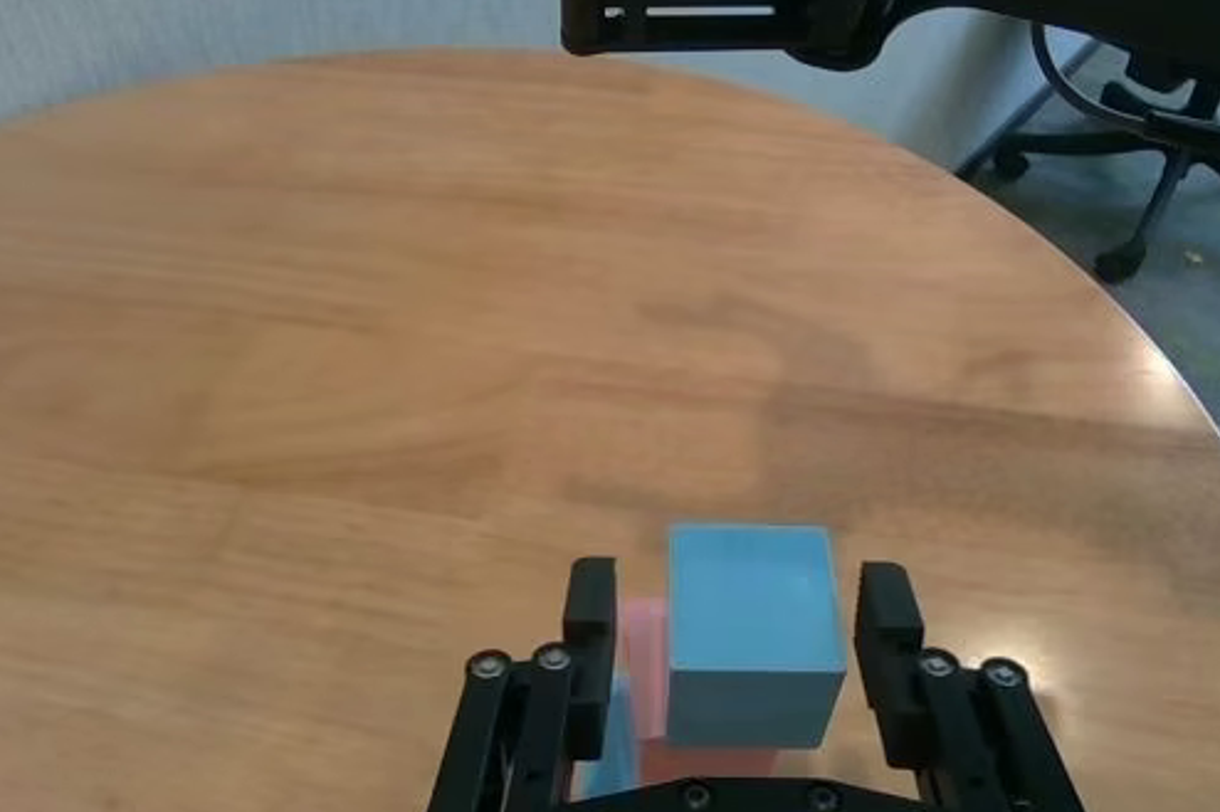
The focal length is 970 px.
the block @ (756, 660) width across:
0.03 m
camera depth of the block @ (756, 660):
0.16 m
